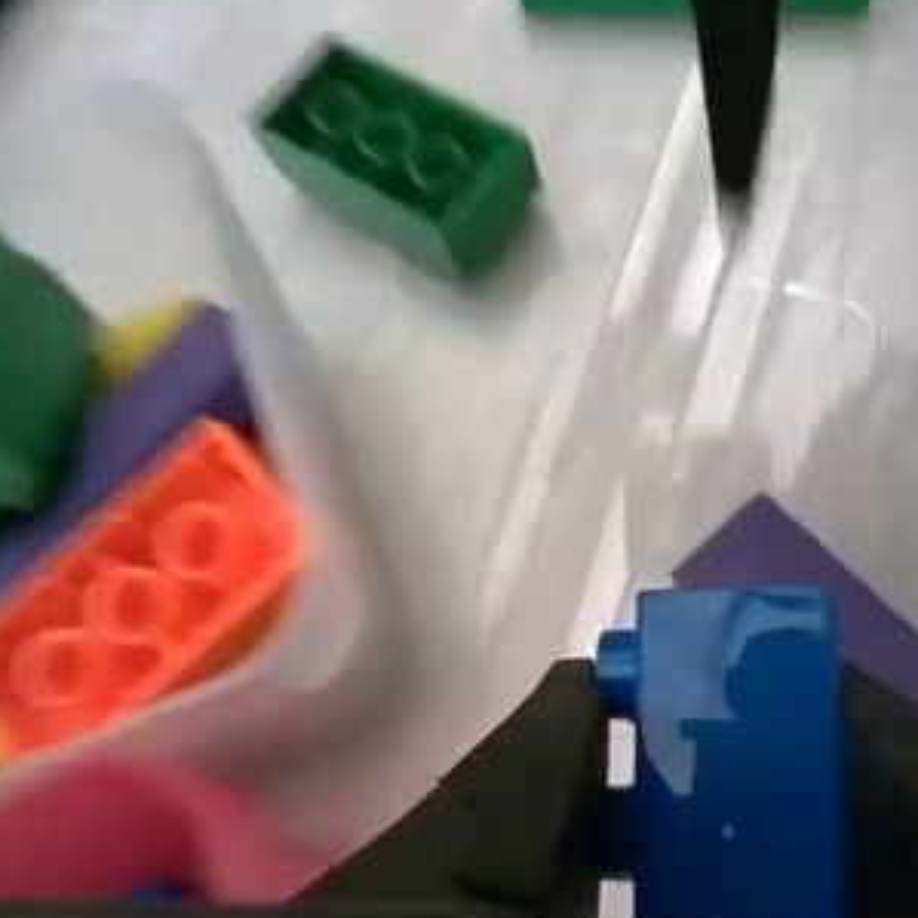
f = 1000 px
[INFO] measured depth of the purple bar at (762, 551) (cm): 19
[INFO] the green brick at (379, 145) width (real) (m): 0.04
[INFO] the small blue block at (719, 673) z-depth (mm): 93
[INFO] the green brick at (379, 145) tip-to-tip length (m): 0.07
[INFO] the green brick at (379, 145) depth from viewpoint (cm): 24
